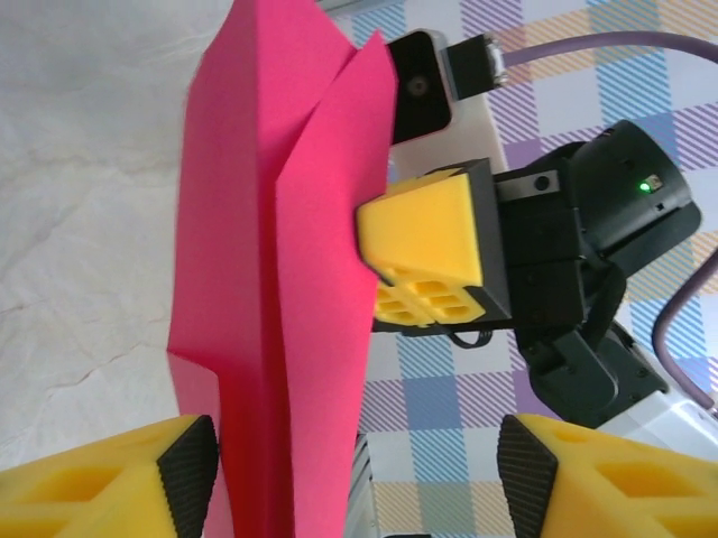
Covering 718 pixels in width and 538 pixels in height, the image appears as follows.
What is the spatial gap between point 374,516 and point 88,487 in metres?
0.771

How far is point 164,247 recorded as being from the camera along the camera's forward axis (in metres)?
0.330

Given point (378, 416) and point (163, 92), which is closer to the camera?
point (163, 92)

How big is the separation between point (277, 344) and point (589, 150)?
0.704ft

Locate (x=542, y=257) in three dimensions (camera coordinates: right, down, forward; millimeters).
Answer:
(74, -5, 171)

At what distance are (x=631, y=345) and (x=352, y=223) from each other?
242mm

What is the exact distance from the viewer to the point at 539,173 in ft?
0.591

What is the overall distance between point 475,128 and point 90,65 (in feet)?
0.820

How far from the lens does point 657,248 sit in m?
0.236

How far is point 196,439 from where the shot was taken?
8.3cm

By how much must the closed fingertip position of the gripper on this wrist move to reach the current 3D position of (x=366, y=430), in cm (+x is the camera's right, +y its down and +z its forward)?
(2.2, 23.9, 65.9)

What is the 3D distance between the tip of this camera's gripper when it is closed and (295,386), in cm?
1.7

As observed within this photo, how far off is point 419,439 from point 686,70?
0.673 metres

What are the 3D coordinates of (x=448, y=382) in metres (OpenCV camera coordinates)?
(0.155, 0.182, 0.715)

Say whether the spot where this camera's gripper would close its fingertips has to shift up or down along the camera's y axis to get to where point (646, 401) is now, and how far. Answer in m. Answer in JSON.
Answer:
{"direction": "down", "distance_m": 0.041}

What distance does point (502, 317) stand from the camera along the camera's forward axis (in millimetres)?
152

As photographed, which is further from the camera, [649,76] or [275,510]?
[649,76]

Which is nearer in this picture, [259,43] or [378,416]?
[259,43]

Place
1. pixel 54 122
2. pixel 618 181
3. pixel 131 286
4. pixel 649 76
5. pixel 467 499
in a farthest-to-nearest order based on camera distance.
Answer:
pixel 467 499, pixel 649 76, pixel 131 286, pixel 54 122, pixel 618 181

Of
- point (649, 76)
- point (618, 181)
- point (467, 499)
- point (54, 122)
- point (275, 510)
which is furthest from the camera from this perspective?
point (467, 499)

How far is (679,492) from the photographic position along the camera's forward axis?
0.202ft

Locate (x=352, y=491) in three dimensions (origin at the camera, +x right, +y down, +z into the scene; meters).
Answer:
(0.000, 0.329, 0.651)

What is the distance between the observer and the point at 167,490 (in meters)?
0.071

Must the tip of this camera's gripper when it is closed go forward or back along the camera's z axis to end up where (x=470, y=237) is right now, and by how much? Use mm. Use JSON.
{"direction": "forward", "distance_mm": 35}

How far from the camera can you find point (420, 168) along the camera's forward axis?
223 mm

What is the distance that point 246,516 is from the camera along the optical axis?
0.094 meters
